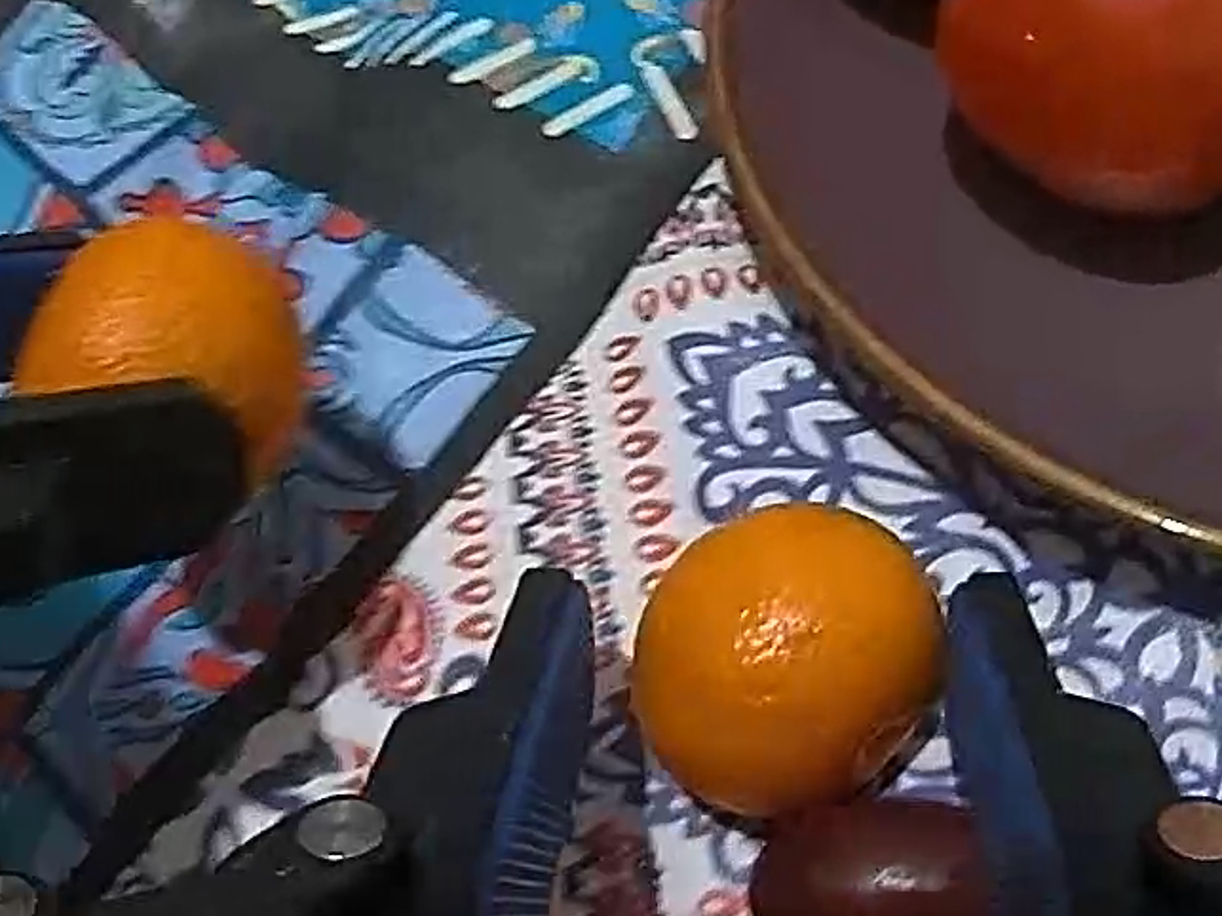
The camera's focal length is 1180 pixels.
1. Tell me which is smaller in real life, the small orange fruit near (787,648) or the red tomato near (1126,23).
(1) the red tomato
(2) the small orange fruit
(2) the small orange fruit
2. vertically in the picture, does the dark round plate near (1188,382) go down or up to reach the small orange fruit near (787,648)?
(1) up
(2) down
(2) down
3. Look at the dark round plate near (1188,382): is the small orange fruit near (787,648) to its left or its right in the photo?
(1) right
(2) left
(2) left
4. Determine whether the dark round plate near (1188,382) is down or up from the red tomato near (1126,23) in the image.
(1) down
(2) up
(1) down
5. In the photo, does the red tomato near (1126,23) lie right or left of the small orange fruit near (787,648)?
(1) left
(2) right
(2) right
